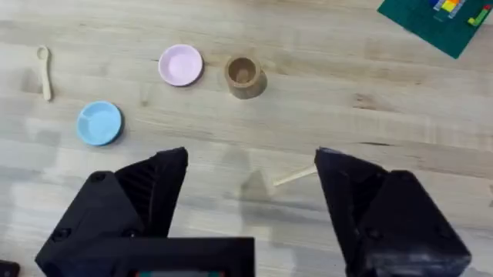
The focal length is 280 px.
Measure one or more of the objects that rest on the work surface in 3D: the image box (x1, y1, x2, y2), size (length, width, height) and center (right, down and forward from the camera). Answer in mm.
- wooden cup: [225, 55, 267, 99]; [64, 60, 57]; [-1, -98, 469] mm

